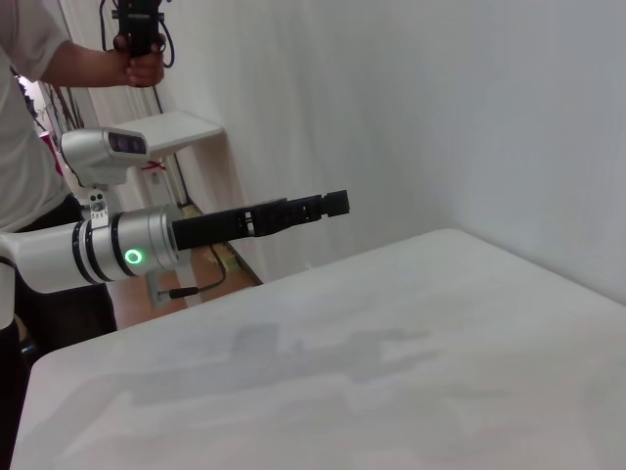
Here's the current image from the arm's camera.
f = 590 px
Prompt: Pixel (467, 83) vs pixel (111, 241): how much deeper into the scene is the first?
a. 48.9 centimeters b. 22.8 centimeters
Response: b

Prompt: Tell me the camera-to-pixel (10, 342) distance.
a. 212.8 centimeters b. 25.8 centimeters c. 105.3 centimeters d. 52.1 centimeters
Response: c

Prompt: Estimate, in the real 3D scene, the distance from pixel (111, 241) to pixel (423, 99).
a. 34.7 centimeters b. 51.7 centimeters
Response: b

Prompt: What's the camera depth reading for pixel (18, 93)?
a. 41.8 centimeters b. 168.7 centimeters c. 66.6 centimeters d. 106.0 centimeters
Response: d

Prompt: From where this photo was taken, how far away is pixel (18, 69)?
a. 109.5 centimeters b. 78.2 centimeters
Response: a

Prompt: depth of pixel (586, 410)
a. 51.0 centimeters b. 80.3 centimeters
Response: a

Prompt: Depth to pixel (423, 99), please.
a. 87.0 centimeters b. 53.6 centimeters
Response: a

